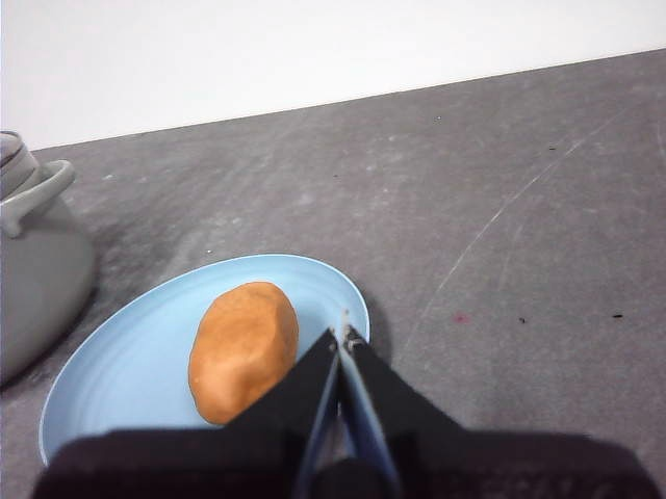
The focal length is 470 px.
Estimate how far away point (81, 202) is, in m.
0.62
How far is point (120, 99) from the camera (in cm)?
82.8
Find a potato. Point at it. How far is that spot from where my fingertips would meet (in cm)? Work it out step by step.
Where the fingertips would meet: at (345, 360), depth ~ 12.3 cm
Potato: at (245, 348), depth ~ 23.9 cm
Ahead = object depth - fingertip depth = 23.9 - 12.3 = 11.6 cm
Right of the fingertips ~ -5.0 cm
Down from the fingertips ~ 2.2 cm
Distance = sqrt(ahead**2 + right**2 + down**2) = sqrt(11.6**2 + (-5.0)**2 + 2.2**2) = 12.8 cm
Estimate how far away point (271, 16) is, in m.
0.70
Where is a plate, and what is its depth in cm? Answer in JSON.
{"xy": [124, 364], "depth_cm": 32.3}
